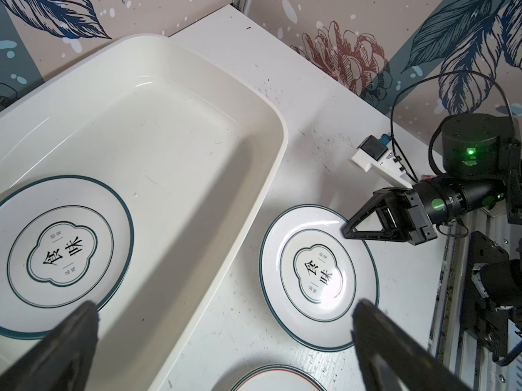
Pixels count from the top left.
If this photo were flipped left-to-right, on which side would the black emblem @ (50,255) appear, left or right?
right
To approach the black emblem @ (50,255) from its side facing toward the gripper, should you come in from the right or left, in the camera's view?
right
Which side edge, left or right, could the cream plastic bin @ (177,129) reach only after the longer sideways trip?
right
